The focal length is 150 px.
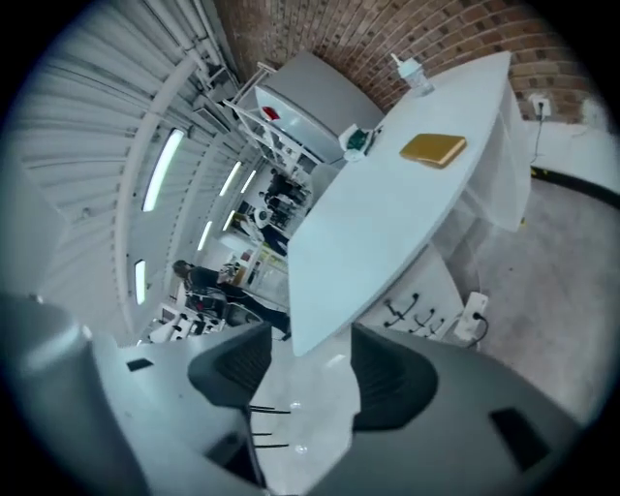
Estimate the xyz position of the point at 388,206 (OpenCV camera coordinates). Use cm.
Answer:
(16.7, -9.5, 27.9)

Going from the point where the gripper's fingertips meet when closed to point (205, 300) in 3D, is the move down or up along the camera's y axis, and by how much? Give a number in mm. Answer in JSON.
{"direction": "down", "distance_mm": 472}

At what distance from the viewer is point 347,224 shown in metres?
0.393

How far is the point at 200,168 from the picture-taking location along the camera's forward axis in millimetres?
2657

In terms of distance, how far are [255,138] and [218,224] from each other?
10.756 ft

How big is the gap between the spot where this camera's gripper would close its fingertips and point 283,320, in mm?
1877

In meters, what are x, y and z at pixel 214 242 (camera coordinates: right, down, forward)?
(-3.094, -0.298, 4.276)

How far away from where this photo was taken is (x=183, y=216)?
3.020m

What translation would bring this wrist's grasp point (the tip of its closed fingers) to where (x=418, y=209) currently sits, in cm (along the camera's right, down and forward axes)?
(19.1, -12.5, 10.4)

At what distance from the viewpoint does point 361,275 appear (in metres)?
0.266

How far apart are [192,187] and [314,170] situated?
334.4 cm

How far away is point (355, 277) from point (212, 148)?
410.9 centimetres

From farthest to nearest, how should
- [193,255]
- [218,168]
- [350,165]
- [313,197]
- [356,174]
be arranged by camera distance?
[193,255] → [218,168] → [313,197] → [350,165] → [356,174]

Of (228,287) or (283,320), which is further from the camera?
(283,320)

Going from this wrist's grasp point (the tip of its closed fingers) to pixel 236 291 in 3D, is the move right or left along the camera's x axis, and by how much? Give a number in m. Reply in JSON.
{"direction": "left", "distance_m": 0.823}

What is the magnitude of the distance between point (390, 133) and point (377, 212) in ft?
1.339

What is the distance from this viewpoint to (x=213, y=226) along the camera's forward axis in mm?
4298

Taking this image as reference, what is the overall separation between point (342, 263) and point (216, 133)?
13.193 feet

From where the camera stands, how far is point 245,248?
4.560 metres

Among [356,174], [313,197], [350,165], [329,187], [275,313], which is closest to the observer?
[356,174]

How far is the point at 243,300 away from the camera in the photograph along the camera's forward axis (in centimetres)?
154.5

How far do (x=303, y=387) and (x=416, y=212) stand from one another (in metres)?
1.603

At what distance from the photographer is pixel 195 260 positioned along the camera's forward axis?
4233 millimetres

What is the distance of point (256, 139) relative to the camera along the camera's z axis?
2154 millimetres

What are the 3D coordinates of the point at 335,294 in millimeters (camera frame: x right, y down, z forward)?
(55, 92, 302)

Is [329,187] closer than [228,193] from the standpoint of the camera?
Yes
